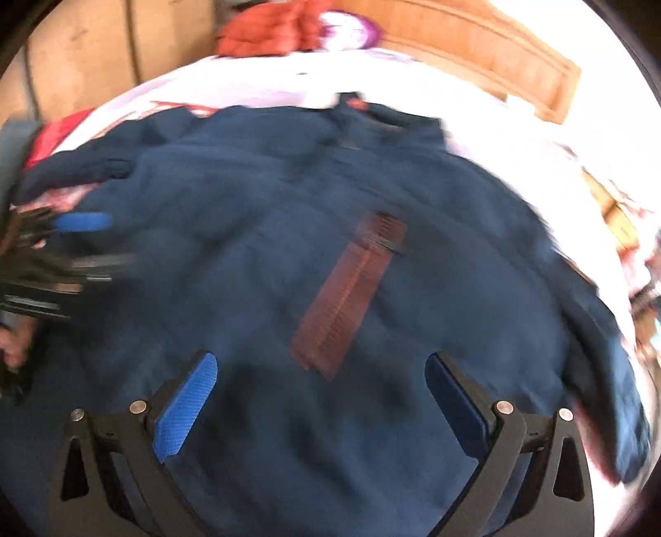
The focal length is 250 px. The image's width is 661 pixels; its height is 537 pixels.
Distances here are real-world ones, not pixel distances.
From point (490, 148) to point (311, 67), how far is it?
2.113 ft

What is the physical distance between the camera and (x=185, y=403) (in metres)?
0.075

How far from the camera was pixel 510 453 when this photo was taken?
4.2 cm

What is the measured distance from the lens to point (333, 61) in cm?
74.7

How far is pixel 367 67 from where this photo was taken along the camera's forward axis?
743 millimetres

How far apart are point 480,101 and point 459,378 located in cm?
120.5

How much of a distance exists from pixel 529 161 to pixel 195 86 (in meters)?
0.943

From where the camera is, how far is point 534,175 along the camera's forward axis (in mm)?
397

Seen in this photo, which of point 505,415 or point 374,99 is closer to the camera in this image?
point 505,415

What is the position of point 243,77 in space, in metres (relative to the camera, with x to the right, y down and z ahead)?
(-0.243, -0.612, 0.557)

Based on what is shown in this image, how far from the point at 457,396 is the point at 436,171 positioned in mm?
233

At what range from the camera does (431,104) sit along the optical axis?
530mm

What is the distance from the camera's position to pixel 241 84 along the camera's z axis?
51.3 cm

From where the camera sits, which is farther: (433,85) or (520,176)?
(433,85)

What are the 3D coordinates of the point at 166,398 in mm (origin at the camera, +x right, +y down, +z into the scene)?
(-52, 38, 67)

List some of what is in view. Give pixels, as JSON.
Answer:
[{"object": "brown chest zip strip", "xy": [351, 289]}, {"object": "purple pillow", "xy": [351, 32]}, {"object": "wooden headboard", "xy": [488, 54]}, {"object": "orange-red jacket", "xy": [269, 37]}, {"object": "wooden wardrobe", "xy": [83, 62]}]

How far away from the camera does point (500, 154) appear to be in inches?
16.20

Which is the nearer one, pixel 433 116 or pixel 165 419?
pixel 165 419
